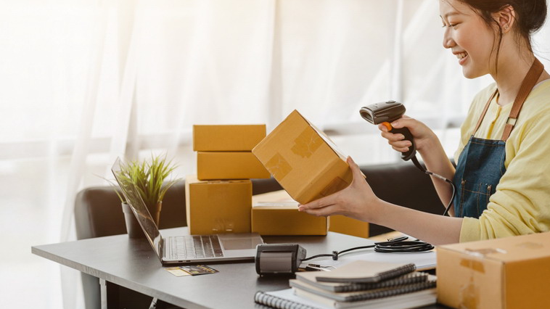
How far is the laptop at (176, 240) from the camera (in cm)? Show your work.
Endpoints: (111, 170), (257, 249)
True span ≈ 42.0 cm
Span in pixels = √((257 - 111)² + (249 - 170)²) = 166 px
Focal length ≈ 780 px
Depth = focal length · true span / span in pixels = 780 · 42.0 / 166 = 197.3 cm
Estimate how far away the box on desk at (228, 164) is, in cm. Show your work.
Endpoints: (196, 171), (268, 172)
True span ≈ 20.5 cm
Span in pixels = √((268 - 196)² + (172 - 171)²) = 72 px
Depth = focal length · true span / span in pixels = 780 · 20.5 / 72 = 222.1 cm
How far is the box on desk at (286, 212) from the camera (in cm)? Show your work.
Endpoints: (251, 219), (328, 219)
True span ≈ 21.9 cm
Span in pixels = 328 - 251 = 77 px
Depth = focal length · true span / span in pixels = 780 · 21.9 / 77 = 221.8 cm
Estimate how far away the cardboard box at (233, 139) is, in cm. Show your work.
Endpoints: (192, 134), (266, 134)
True span ≈ 21.1 cm
Span in pixels = 266 - 192 = 74 px
Depth = focal length · true span / span in pixels = 780 · 21.1 / 74 = 222.4 cm
